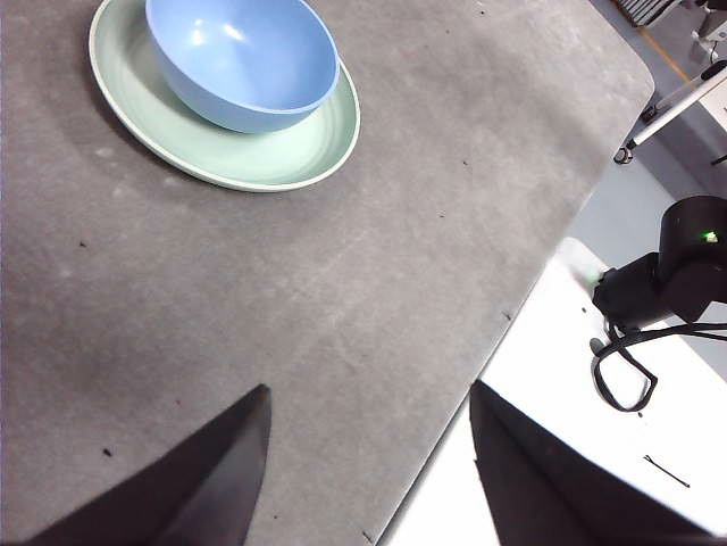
If one arm comes in from the left edge of the photo and another from the right, which arm is farther from the bowl at pixel x=251, y=63, right or left?
right
If a pan meant to centre the bowl at pixel x=251, y=63 went the right way but far too far, which edge of the view would the bowl at pixel x=251, y=63 drift toward, left or right?
right
